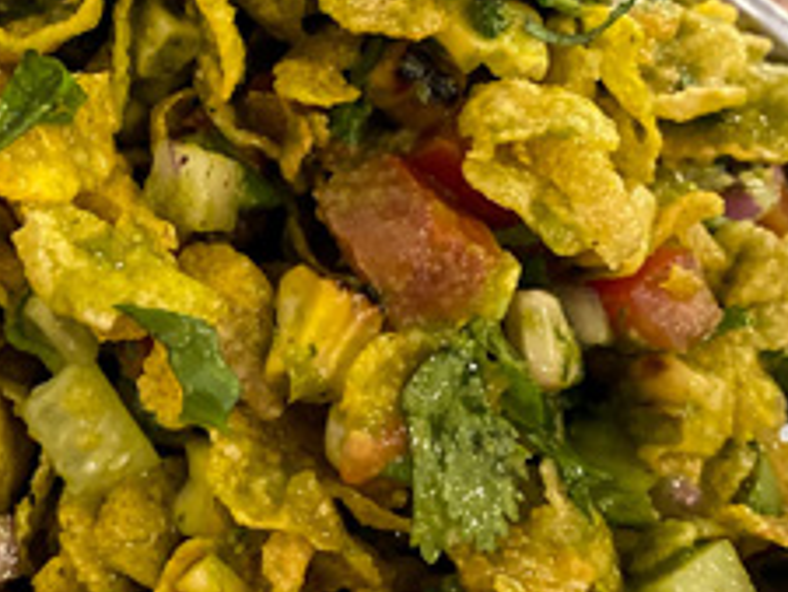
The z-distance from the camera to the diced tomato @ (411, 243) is 10.3 inches.
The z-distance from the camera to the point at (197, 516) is 10.1 inches.
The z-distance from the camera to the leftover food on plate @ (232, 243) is 10.8 inches.
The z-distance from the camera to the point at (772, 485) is 11.1 inches.
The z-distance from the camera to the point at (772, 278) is 11.6 inches.
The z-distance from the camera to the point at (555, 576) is 10.0 inches.
